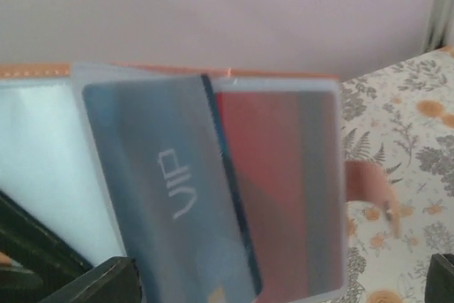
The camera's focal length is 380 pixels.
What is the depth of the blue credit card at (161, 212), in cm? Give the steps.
Actual size ≈ 3.5 cm
Edge pixels: (118, 224), (237, 192)
Apparent size = √((237 - 118)² + (224 - 192)²) = 123 px
Depth = focal length · actual size / apparent size = 380 · 3.5 / 123 = 10.8 cm
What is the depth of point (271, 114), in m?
0.119
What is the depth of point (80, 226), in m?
0.112
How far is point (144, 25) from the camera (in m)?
0.496
